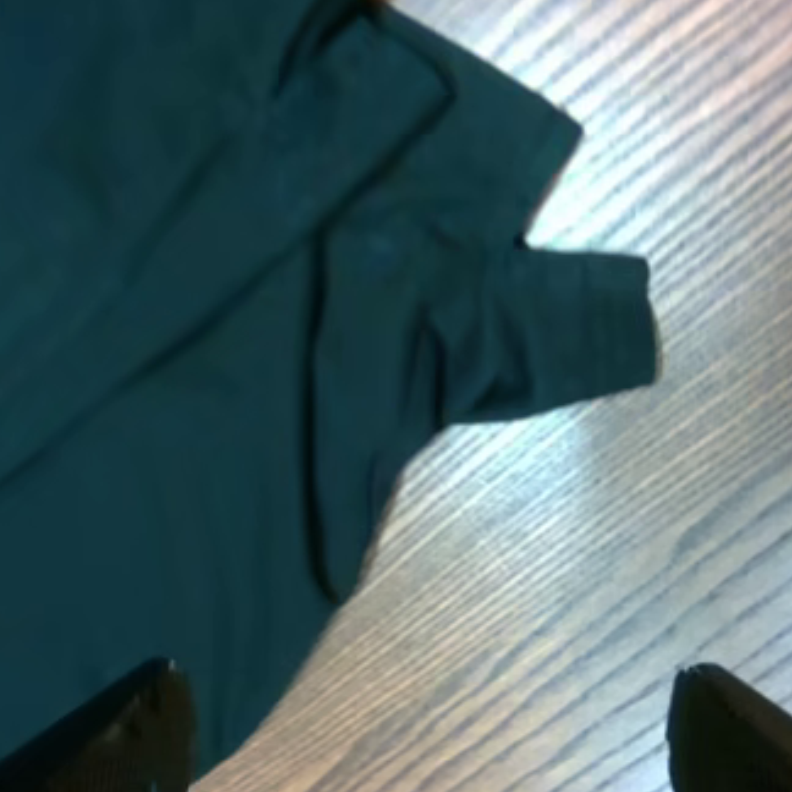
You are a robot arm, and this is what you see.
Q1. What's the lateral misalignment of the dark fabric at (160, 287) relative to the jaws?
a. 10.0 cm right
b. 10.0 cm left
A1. b

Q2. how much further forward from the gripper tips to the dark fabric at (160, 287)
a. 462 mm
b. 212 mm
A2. b

